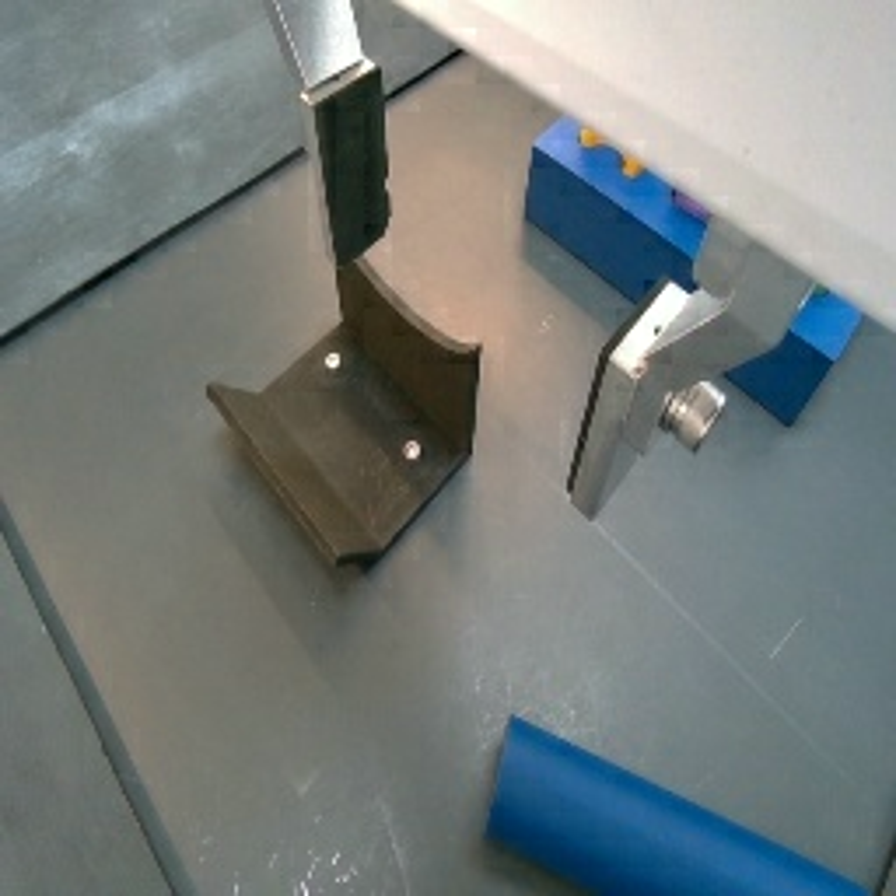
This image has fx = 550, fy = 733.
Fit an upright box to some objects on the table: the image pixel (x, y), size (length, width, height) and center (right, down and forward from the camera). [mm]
- black plastic bracket: [376, 418]; [117, 106, 60]; [-62, -16, 318] mm

